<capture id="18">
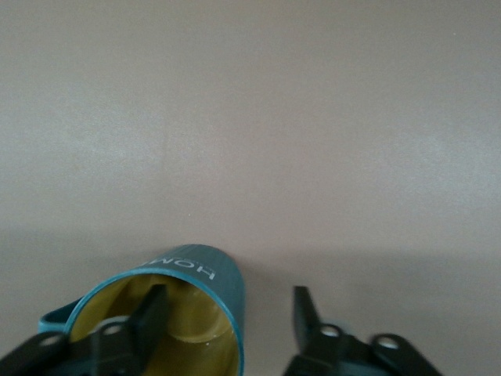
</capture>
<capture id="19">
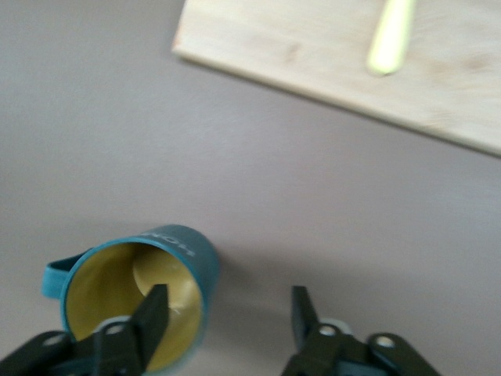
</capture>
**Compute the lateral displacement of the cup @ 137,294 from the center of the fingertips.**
Left: 87 millimeters

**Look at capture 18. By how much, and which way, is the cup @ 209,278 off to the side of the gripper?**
Left: 12 millimeters

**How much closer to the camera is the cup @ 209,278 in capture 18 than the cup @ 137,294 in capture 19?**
97 millimeters

